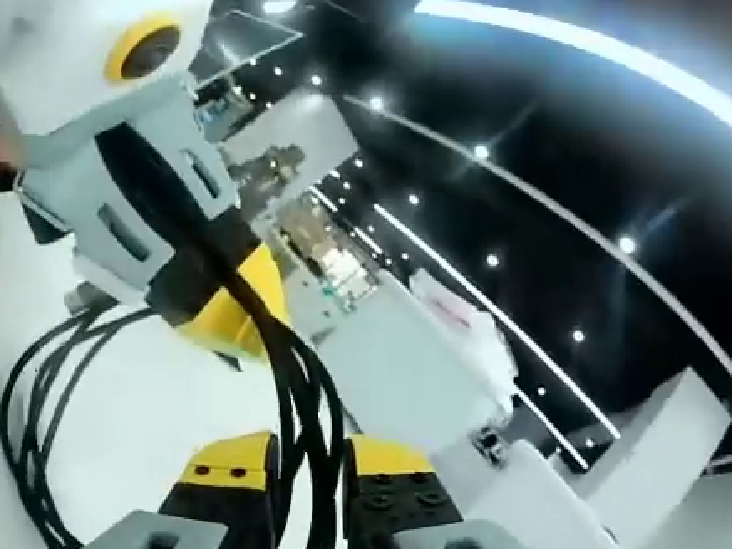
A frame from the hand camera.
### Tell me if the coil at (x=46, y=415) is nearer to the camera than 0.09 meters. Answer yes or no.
no

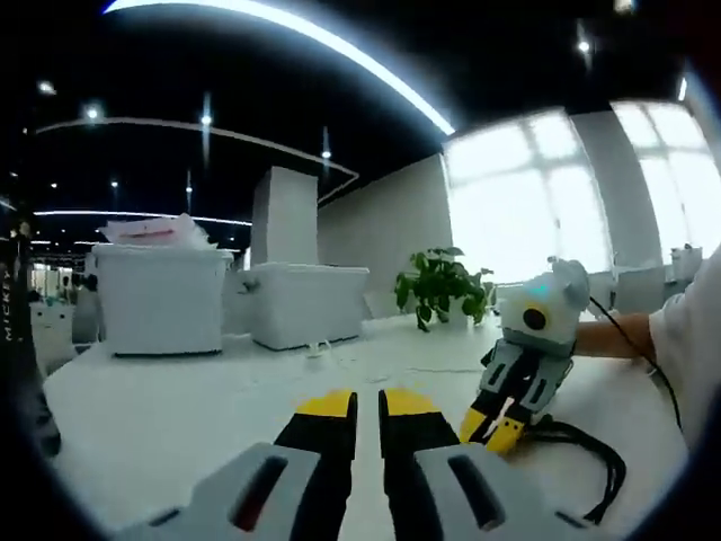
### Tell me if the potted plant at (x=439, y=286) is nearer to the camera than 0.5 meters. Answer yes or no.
no

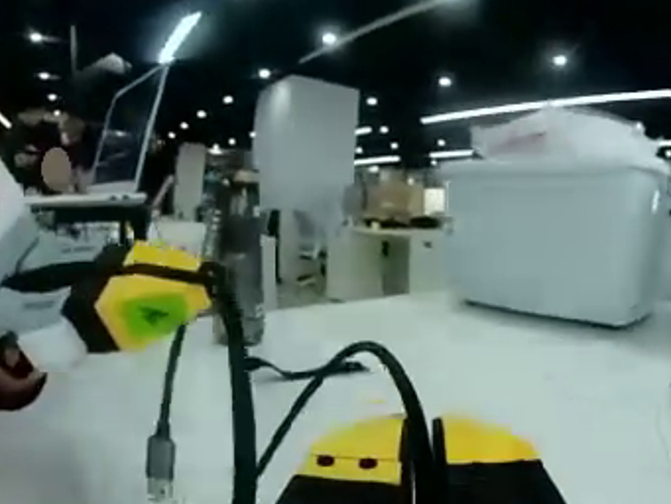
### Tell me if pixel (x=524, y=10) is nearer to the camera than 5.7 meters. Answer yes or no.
yes

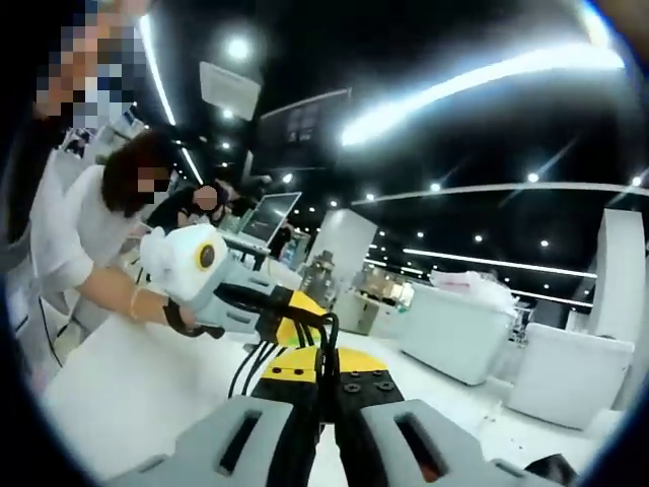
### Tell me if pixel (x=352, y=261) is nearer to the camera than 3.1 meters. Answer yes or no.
no

